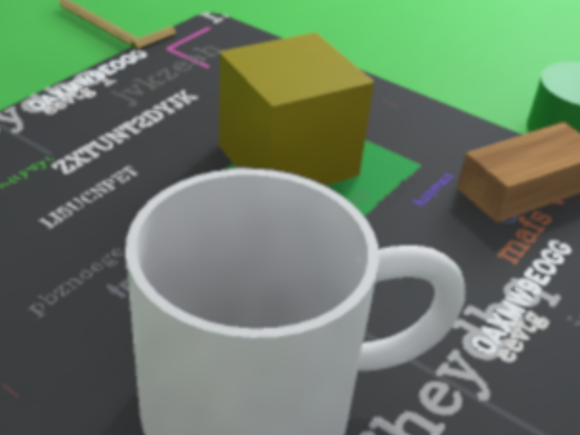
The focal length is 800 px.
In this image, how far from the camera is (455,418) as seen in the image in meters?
0.289

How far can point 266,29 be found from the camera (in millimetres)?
523

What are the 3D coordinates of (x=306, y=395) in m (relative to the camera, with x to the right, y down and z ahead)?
(0.005, 0.053, 0.233)

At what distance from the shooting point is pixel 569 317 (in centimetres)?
33.4

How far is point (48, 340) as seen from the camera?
30.4 centimetres

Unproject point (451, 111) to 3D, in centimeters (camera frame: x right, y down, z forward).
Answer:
(9.1, -5.9, 45.6)

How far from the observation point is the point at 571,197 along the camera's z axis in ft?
1.312

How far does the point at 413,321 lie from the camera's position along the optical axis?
326 millimetres

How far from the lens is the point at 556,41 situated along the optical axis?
1.763ft

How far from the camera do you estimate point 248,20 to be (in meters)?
0.532
